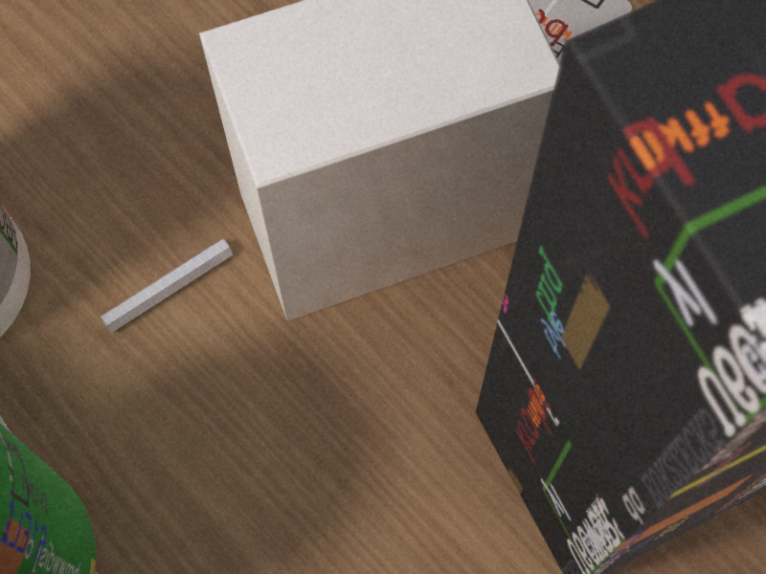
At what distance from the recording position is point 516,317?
0.290 meters

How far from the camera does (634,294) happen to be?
21.0 cm

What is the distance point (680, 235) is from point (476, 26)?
15.7 cm

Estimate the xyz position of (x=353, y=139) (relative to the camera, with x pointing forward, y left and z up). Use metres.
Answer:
(0.313, 0.007, 0.038)

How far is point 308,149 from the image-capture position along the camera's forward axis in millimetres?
312

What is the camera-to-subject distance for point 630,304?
0.214 meters

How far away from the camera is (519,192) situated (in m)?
0.373

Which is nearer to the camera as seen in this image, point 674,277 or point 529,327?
point 674,277

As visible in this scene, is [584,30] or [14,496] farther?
[584,30]

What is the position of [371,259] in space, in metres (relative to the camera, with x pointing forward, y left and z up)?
(0.379, 0.004, 0.008)

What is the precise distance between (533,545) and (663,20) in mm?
220

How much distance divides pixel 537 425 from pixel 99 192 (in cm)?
18.2

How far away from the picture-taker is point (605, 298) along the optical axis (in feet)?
0.738

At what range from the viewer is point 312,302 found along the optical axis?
0.394 meters

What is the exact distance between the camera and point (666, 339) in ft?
0.673

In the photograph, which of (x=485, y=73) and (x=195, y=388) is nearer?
(x=485, y=73)

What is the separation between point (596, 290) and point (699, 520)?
0.504 feet
